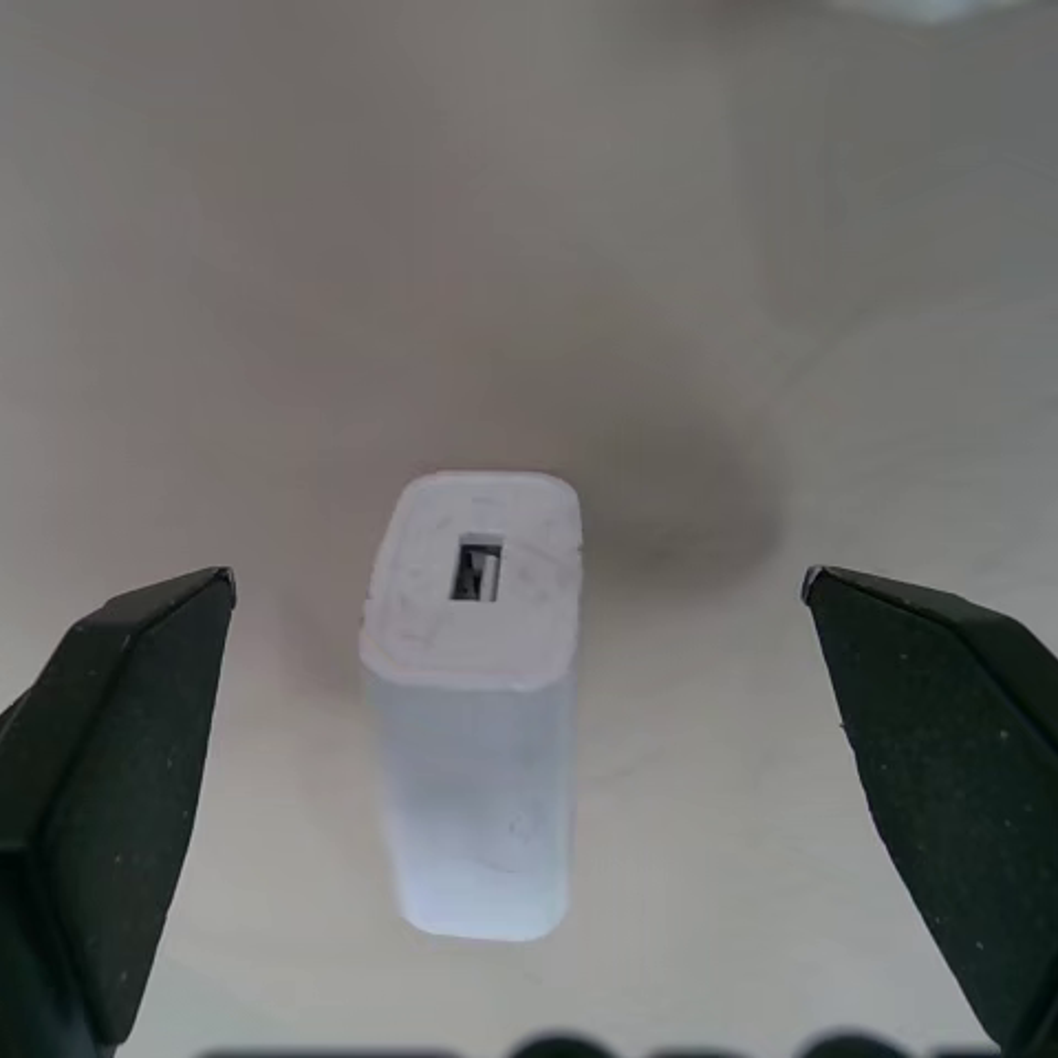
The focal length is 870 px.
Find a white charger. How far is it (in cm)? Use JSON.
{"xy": [472, 695], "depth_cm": 8.8}
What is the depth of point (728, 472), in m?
0.107
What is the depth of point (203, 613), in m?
0.098
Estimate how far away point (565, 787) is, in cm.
9.9
